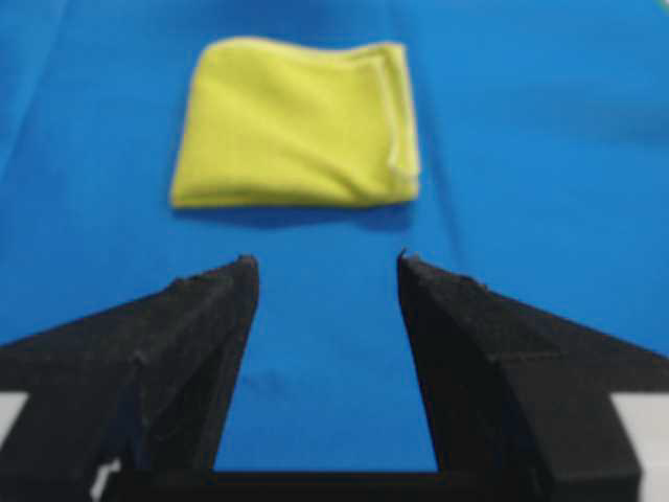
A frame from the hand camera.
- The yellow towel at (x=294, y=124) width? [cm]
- 14.8 cm
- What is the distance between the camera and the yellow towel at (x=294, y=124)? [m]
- 0.434 m
